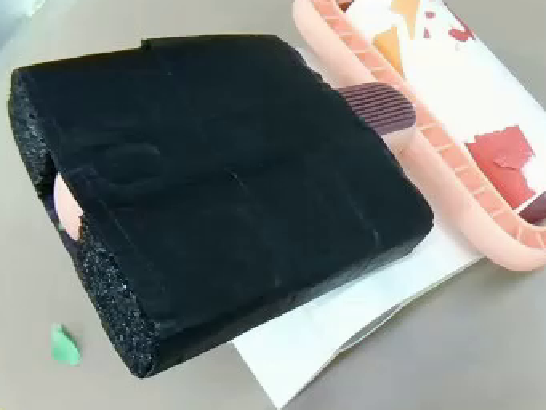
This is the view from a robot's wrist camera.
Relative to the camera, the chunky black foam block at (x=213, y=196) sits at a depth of 0.125 metres.
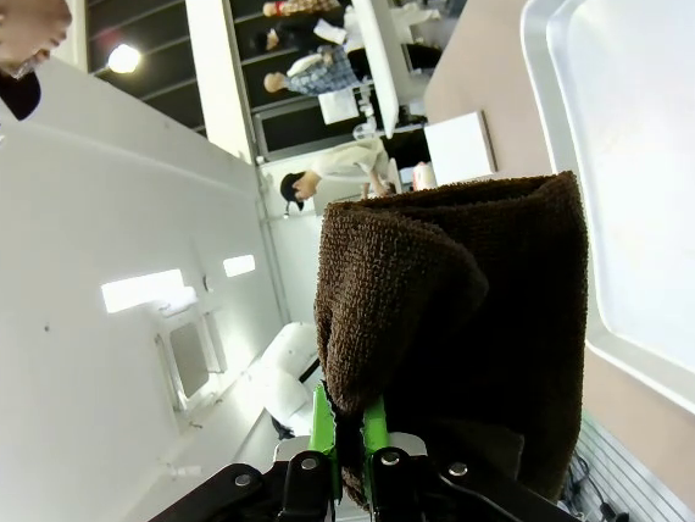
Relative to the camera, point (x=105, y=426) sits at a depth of 2.008 metres.
